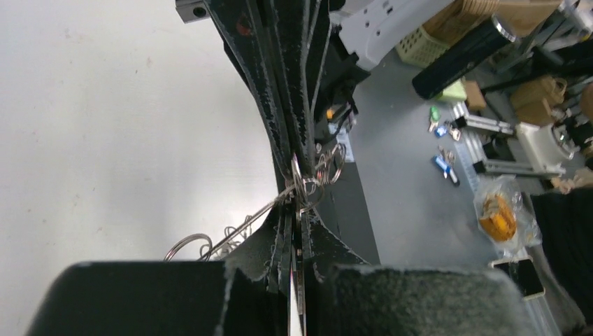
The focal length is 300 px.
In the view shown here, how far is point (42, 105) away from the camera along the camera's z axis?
33.1 centimetres

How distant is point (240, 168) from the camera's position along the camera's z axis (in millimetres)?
419

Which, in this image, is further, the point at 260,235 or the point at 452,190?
the point at 452,190

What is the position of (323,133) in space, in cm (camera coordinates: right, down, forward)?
(3.9, -6.3, 51.1)

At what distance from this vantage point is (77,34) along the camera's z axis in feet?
1.255

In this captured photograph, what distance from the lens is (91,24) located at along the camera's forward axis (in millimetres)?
397

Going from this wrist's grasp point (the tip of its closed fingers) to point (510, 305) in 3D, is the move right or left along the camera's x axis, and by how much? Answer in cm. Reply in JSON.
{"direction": "right", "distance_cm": 2.3}

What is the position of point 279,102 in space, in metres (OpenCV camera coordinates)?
(-0.007, -0.023, 0.104)

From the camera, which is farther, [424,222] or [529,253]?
[529,253]

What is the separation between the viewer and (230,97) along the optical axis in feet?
1.504

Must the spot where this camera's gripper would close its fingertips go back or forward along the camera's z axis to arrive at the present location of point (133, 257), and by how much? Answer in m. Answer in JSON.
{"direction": "forward", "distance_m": 0.166}

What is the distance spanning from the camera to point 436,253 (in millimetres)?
547

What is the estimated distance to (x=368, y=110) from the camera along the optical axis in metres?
0.615

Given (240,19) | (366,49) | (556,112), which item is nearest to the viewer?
(240,19)

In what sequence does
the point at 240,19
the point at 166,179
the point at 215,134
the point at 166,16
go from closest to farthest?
the point at 240,19, the point at 166,179, the point at 215,134, the point at 166,16

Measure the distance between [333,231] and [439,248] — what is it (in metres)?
0.235

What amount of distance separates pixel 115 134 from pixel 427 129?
24.17 inches

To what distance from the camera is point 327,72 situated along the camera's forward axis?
413mm

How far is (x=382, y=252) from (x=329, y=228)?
0.106 metres

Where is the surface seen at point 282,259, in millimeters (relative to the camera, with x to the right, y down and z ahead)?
(-5, 23, 80)

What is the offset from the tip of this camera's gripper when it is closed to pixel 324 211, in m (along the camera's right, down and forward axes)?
(0.039, 0.042, 0.312)

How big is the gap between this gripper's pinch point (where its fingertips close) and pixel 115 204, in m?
0.267

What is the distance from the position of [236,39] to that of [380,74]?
0.651 meters

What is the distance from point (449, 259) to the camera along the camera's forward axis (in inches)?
21.92

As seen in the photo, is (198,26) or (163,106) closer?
(163,106)

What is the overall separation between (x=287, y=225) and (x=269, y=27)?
0.066m

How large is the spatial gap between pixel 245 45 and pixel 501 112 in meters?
3.603
